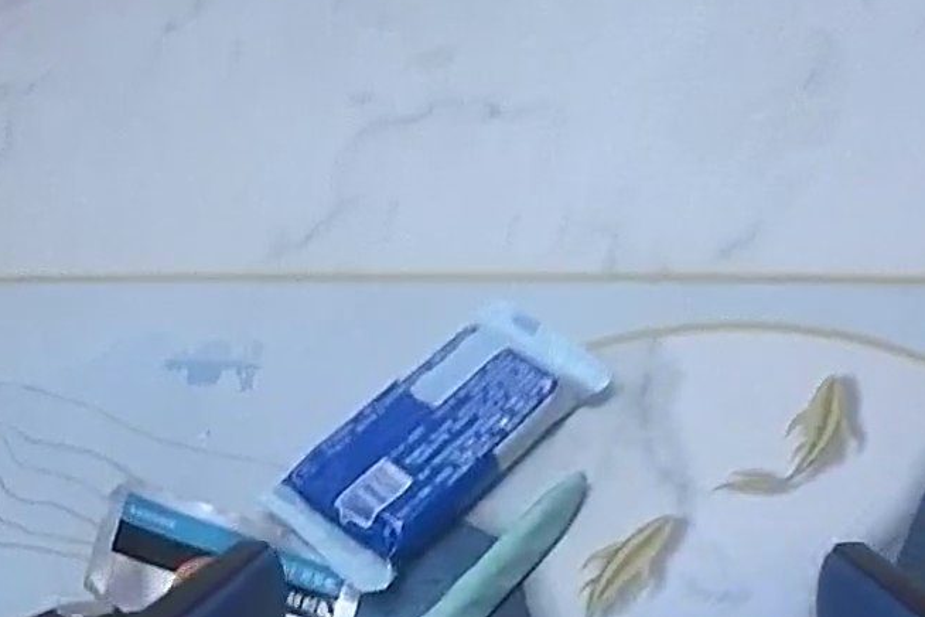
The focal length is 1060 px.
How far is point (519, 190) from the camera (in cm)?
37.5
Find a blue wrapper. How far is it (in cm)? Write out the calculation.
Position in the image: (436, 442)
Opposite edges: (314, 548), (556, 332)
Size in pixels = sqrt((556 - 314)^2 + (548 - 332)^2) = 324 px
Physical size: about 9.4 cm
Distance = focal length * physical size / size in pixels = 1060 * 9.4 / 324 = 30.8 cm
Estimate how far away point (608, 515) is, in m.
0.281
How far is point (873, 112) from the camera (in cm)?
38.5
